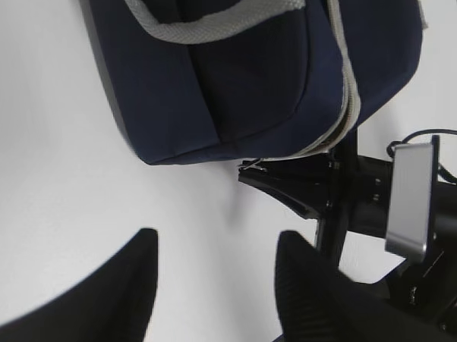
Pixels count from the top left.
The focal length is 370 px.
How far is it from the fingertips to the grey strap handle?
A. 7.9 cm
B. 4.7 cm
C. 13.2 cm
C.
